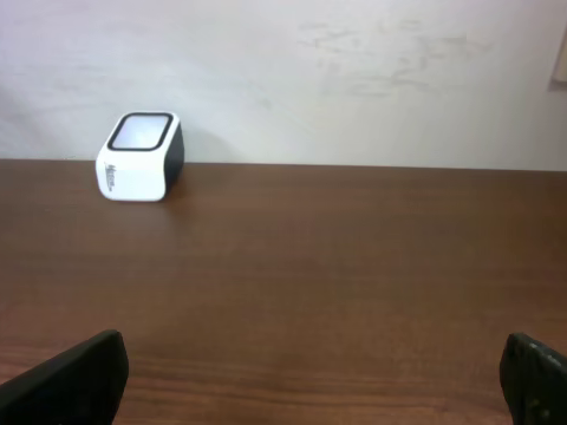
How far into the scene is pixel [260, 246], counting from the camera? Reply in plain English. Close to 0.43 metres.
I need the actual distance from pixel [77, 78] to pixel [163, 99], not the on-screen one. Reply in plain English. Approximately 0.13 metres.
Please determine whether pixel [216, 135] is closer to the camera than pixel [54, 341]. Nope.
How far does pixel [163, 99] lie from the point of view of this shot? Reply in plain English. 0.61 metres.
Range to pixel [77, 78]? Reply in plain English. Roughly 0.60 metres from the viewpoint.
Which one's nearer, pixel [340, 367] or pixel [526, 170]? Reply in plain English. The closer one is pixel [340, 367].
